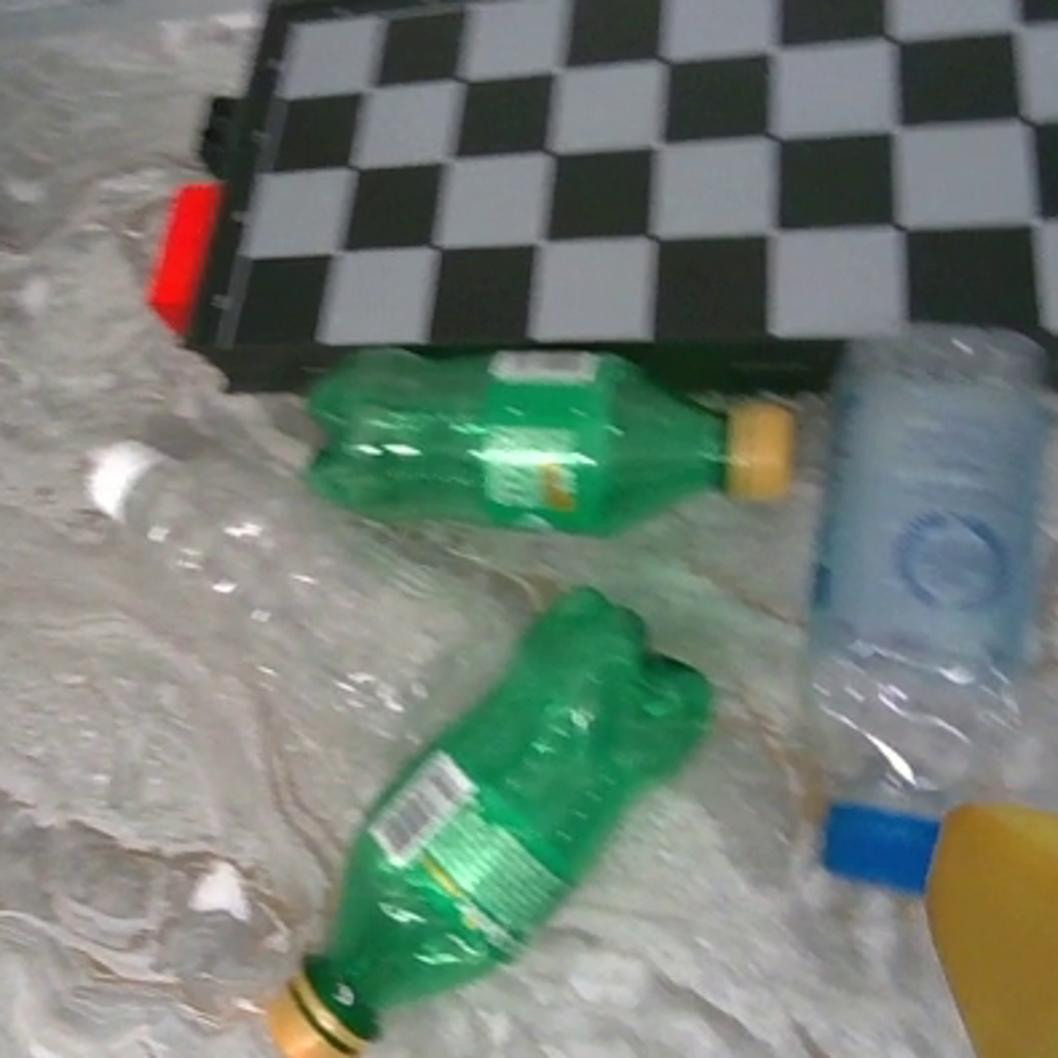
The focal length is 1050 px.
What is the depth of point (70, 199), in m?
0.517
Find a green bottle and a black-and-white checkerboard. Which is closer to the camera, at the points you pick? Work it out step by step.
Green bottle: at (510, 818), depth ≈ 28.7 cm
Black-and-white checkerboard: at (724, 121), depth ≈ 37.6 cm
Compare the depths: 28.7 < 37.6
Answer: green bottle
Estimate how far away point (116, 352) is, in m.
0.469
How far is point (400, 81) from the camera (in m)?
0.428
